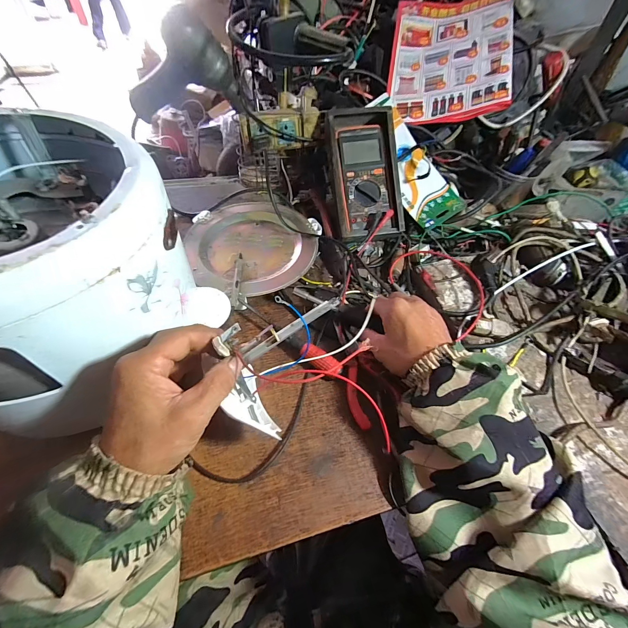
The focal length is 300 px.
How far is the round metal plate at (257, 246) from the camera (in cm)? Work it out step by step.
Edge pixels: (184, 248), (318, 248)
Actual span ≈ 21.4 cm
Span in pixels = 318 - 184 = 134 px
Depth = focal length × actual span / span in pixels = 300 × 21.4 / 134 = 47.9 cm
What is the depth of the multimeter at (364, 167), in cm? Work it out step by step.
Edge pixels: (347, 108), (362, 242)
Actual span ≈ 22.1 cm
Span in pixels = √((362 - 347)² + (242 - 108)²) = 135 px
Depth = focal length × actual span / span in pixels = 300 × 22.1 / 135 = 49.1 cm
